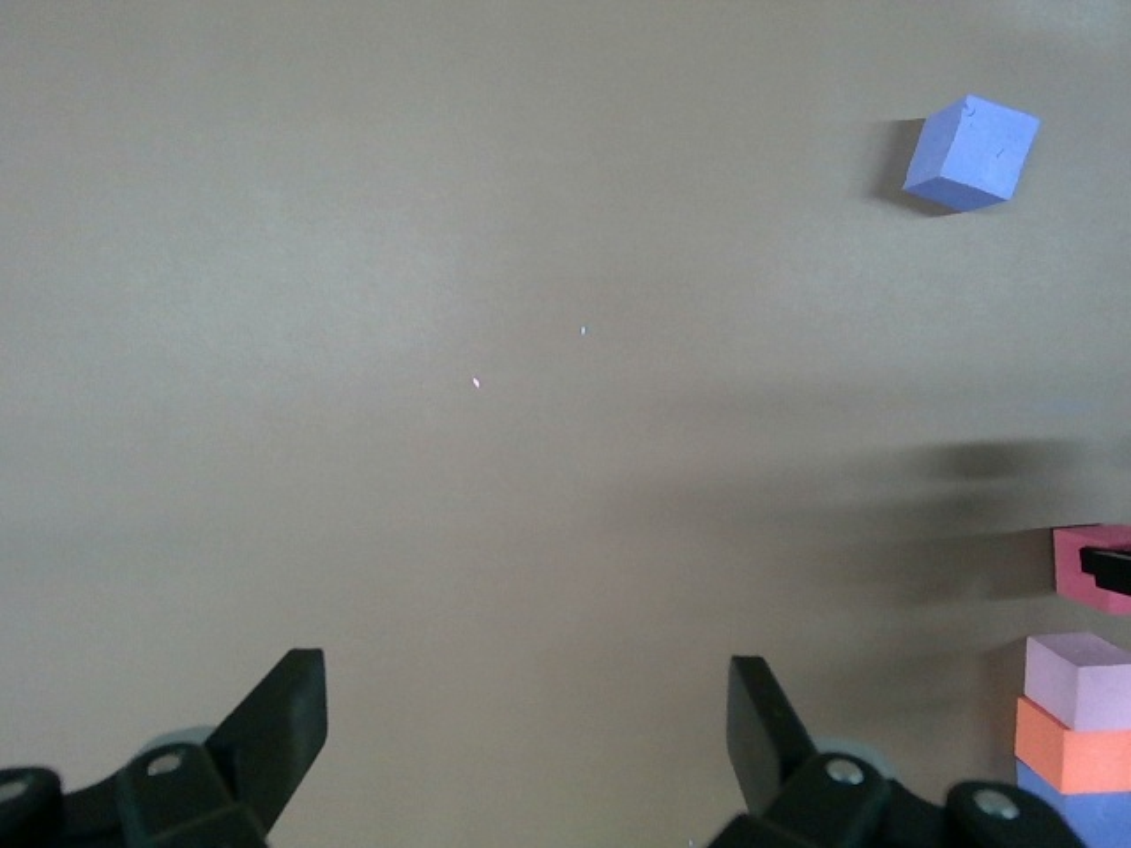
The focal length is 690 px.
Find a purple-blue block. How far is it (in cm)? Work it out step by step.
Location: (976, 142)
Edges: (921, 136), (1021, 172)
Apparent size = sqrt((1021 - 921)**2 + (172 - 136)**2) = 106 px
Actual size ~ 8.0 cm
Depth = focal length * actual size / apparent size = 690 * 8.0 / 106 = 52.1 cm
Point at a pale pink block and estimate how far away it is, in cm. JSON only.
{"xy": [1078, 675], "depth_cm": 56.3}
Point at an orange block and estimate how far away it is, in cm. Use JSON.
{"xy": [1078, 760], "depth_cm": 57.3}
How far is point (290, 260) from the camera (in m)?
0.565
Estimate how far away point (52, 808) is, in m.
0.099
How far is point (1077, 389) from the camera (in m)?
0.600
